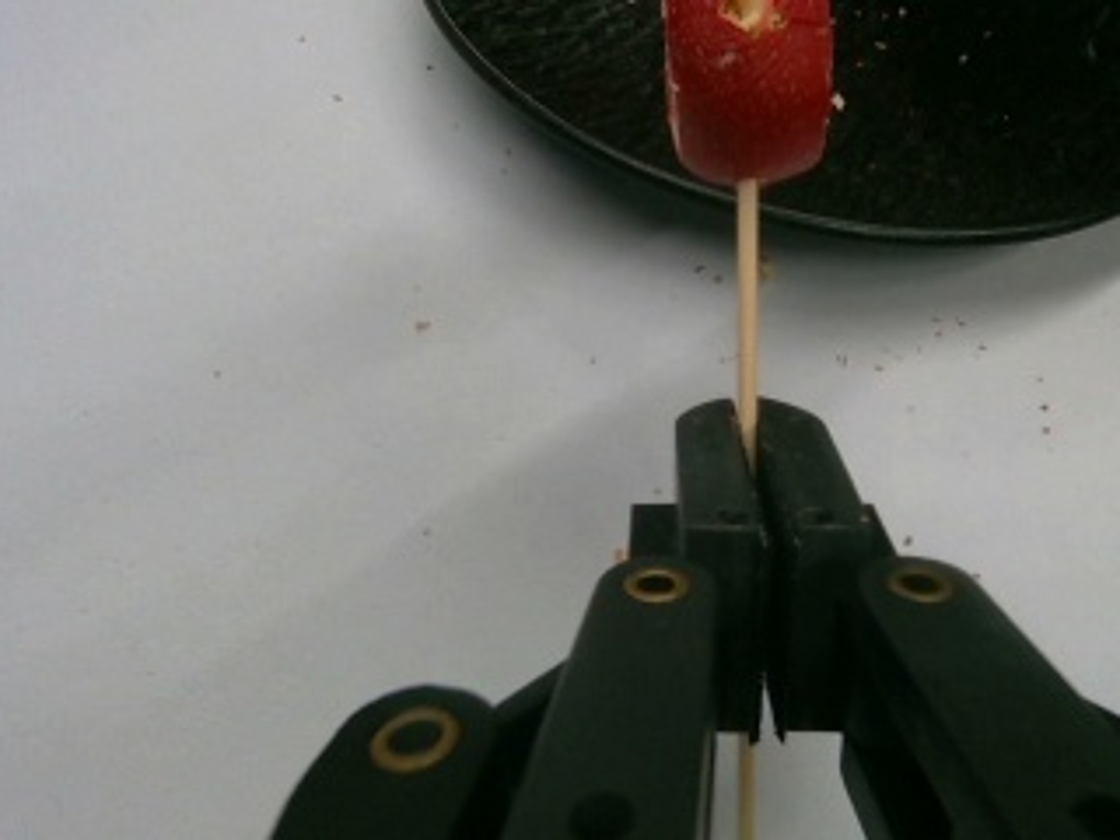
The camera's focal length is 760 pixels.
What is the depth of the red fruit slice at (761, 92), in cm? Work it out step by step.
Actual size ≈ 1.8 cm
Edge pixels: (670, 92), (831, 92)
Size in pixels = 831 - 670 = 161 px
Depth = focal length * actual size / size in pixels = 760 * 1.8 / 161 = 8.5 cm
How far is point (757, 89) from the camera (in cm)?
8.3
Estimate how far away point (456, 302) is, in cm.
15.2
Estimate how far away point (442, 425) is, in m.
0.139
